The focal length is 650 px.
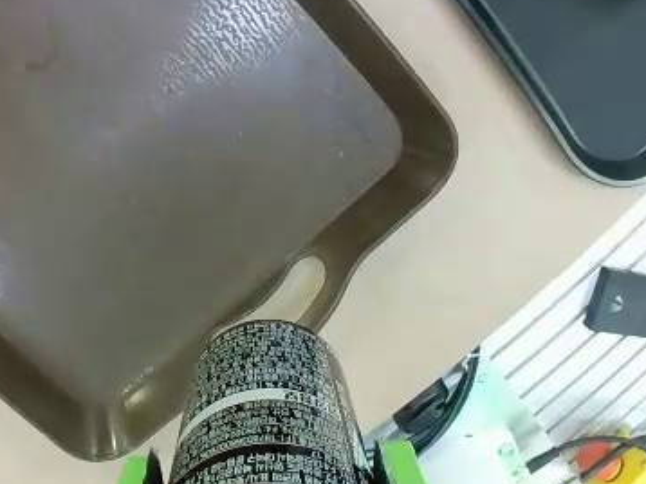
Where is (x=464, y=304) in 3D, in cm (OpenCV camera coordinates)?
(8.8, 3.7, 39.7)

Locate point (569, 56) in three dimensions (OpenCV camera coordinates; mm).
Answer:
(146, -109, 357)

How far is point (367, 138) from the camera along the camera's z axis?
1.152 feet

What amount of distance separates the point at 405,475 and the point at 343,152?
0.755ft

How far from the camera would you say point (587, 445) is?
2.048 feet

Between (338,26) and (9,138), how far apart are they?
0.182m

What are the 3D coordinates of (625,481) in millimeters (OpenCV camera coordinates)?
(322, 240, 602)

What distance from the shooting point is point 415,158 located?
0.354 metres

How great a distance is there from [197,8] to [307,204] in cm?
12.0

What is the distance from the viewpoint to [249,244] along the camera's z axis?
0.358 meters

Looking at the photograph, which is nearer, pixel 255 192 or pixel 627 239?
pixel 255 192

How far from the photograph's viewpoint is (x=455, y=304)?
0.396 metres

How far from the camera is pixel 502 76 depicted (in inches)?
14.00

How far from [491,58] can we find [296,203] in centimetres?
13.7

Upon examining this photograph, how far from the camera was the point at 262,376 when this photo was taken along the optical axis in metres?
0.179

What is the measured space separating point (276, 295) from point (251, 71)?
124mm

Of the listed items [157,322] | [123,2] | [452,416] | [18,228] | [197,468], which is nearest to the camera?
[197,468]

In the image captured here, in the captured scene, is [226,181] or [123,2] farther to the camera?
[226,181]

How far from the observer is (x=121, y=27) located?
1.016 feet

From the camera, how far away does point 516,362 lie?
0.596 meters

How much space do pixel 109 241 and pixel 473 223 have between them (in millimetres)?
209

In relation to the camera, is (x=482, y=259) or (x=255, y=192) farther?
(x=482, y=259)

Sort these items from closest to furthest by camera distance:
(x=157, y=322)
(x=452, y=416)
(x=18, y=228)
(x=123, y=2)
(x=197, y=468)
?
(x=197, y=468), (x=123, y=2), (x=18, y=228), (x=157, y=322), (x=452, y=416)
